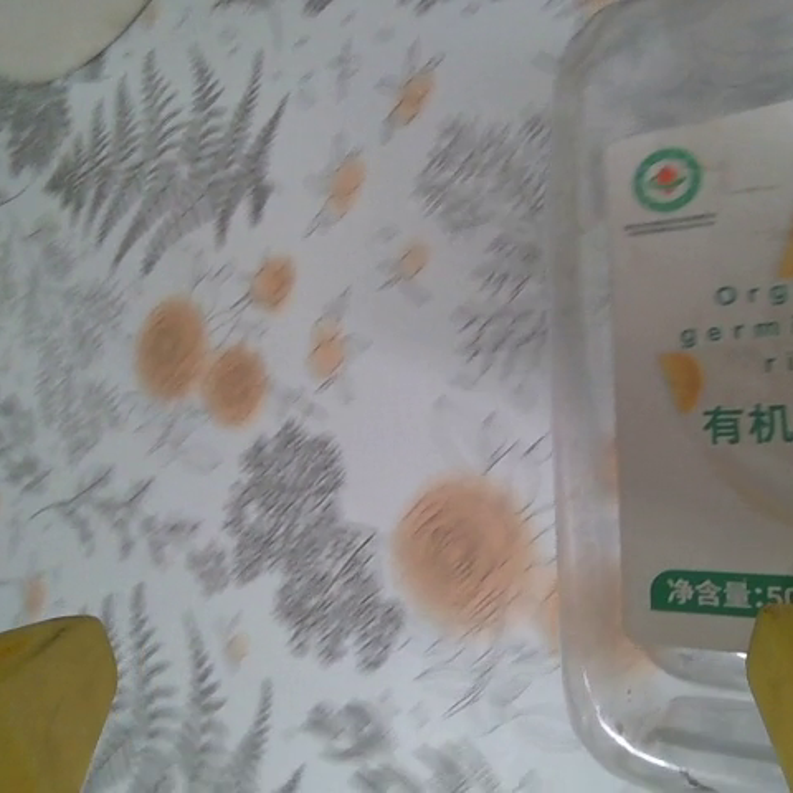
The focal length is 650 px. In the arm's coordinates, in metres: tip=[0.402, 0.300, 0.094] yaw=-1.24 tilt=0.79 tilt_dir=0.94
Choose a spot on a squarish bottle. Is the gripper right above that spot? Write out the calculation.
Squarish bottle: at (663, 714)
Going straight down, the gripper lands at: (589, 586)
Gap right in the picture: about 0.016 m
Gap up in the picture: about -0.029 m
Picture right, in the arm's axes = (cos(yaw), sin(yaw)) = (cos(-1.24), sin(-1.24)) = (0.325, -0.946)
Picture up, in the arm's axes = (-sin(yaw), cos(yaw)) = (0.946, 0.325)
Move = gap right * picture right + gap up * picture up = 0.016 * (0.325, -0.946) + (-0.029) * (0.946, 0.325) = (-0.022, -0.025) m
New position = tip + move = (0.402, 0.300) + (-0.022, -0.025) = (0.380, 0.275) m
Distance to move = sqrt((-0.022)^2 + (-0.025)^2) = 0.033 m
Lined up (within 0.02 m)? 0.033 >= 0.02, so no
